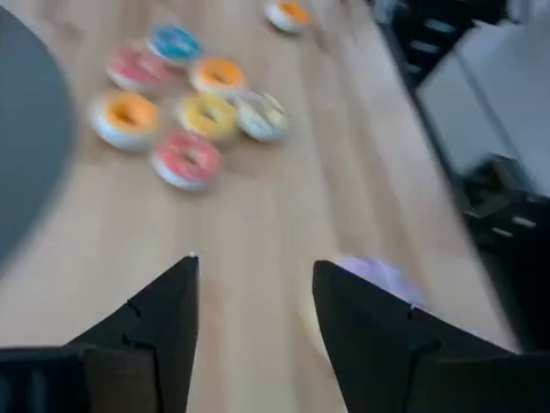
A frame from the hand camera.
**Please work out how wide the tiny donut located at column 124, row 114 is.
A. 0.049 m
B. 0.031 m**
A

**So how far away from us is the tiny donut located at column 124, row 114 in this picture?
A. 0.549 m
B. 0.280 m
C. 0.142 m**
B

